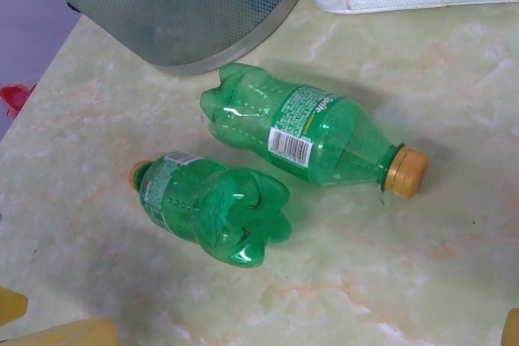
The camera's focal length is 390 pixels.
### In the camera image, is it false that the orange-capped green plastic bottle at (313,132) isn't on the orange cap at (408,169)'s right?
no

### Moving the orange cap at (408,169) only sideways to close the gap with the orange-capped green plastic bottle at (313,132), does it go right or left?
left

